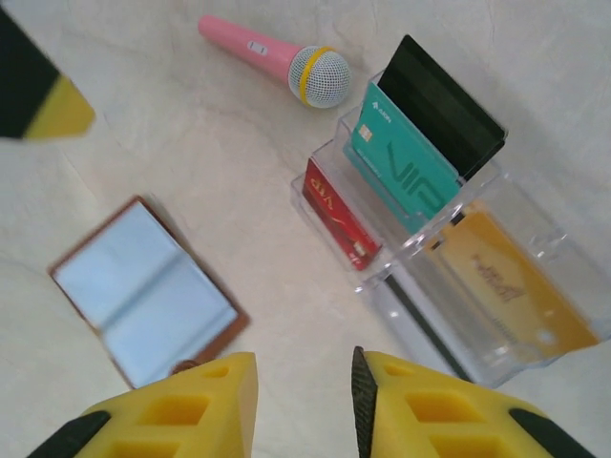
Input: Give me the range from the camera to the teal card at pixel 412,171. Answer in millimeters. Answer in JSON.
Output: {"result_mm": 240}
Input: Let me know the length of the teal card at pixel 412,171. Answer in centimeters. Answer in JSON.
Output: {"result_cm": 8}
